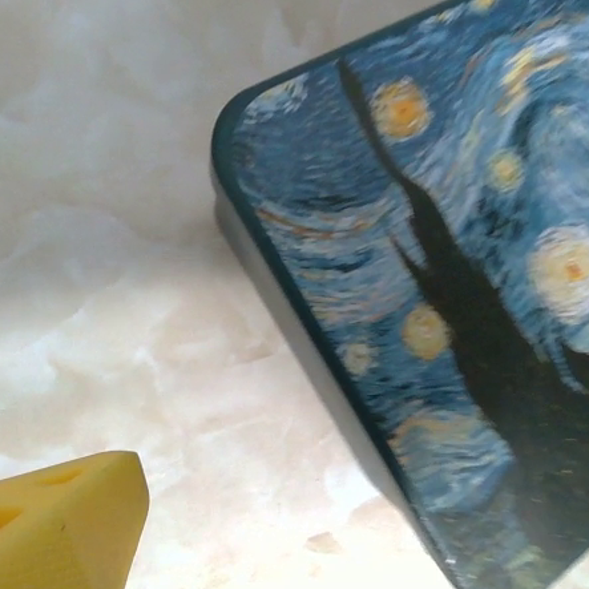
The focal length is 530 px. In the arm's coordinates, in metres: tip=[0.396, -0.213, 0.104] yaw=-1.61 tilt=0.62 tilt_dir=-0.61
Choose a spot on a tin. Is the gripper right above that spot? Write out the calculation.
Tin: at (529, 262)
Going straight down, the gripper lands at: (284, 406)
Offset right in the image ≈ 0.042 m
Offset up in the image ≈ 0.042 m
Image right, in the arm's axes = (cos(yaw), sin(yaw)) = (cos(-1.61), sin(-1.61)) = (-0.039, -0.999)
Image up, in the arm's axes = (-sin(yaw), cos(yaw)) = (0.999, -0.039)
Move = offset right × image right + offset up × image up = 0.042 × (-0.039, -0.999) + 0.042 × (0.999, -0.039) = (0.040, -0.044) m
Goal = tip + move = (0.396, -0.213) + (0.040, -0.044) = (0.436, -0.257) m
Distance to move = √(0.040² + (-0.044)²) = 0.059 m
Lined up (within 0.02 m)? 0.059 ≥ 0.02, so no
